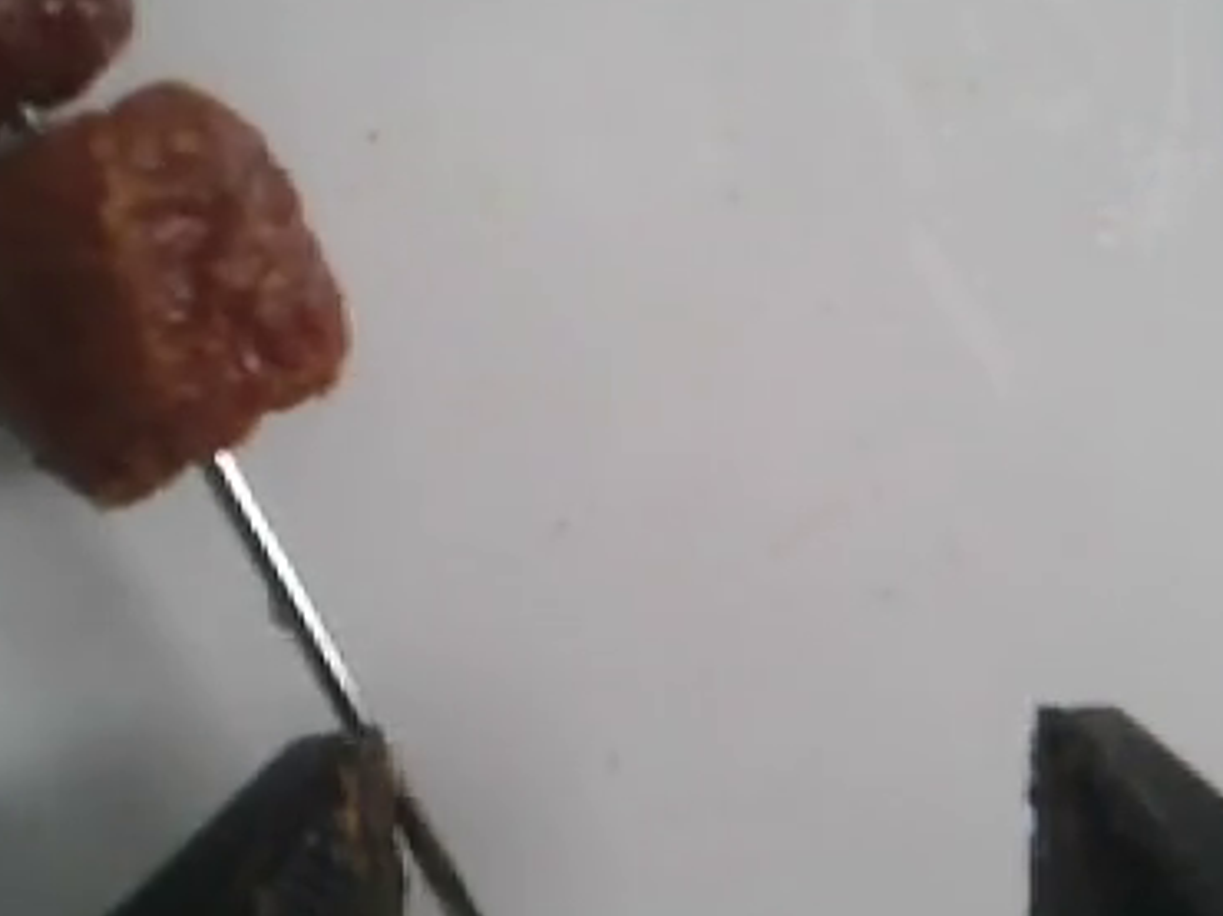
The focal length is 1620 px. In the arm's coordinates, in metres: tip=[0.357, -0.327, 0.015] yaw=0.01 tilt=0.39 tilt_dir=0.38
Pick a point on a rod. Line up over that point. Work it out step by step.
Rod: at (299, 623)
Going straight down, the gripper lands at: (600, 710)
Offset right in the image ≈ -0.025 m
Offset up in the image ≈ 0.011 m
Image right, in the arm's axes = (cos(yaw), sin(yaw)) = (cos(0.01), sin(0.01)) = (1.000, 0.010)
Image up, in the arm's axes = (-sin(yaw), cos(yaw)) = (-0.010, 1.000)
Move = offset right · image right + offset up · image up = -0.025 · (1.000, 0.010) + 0.011 · (-0.010, 1.000) = (-0.025, 0.011) m
Goal = tip + move = (0.357, -0.327) + (-0.025, 0.011) = (0.332, -0.316) m
Length of the move = √((-0.025)² + 0.011²) = 0.027 m
Lined up before moving (within 0.02 m)? 0.027 ≥ 0.02, so no
